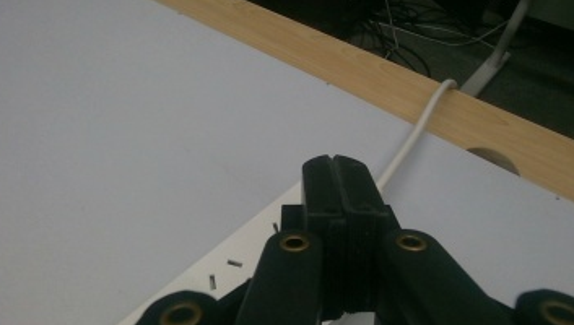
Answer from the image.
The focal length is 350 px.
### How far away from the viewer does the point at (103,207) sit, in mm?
It's 231 mm away.

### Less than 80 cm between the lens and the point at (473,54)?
no

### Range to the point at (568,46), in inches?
About 59.3 in from the camera.

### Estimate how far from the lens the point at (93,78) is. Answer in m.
Looks like 0.312 m.

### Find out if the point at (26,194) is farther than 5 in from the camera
yes

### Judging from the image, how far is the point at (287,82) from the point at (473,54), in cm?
The distance is about 145.8 cm.

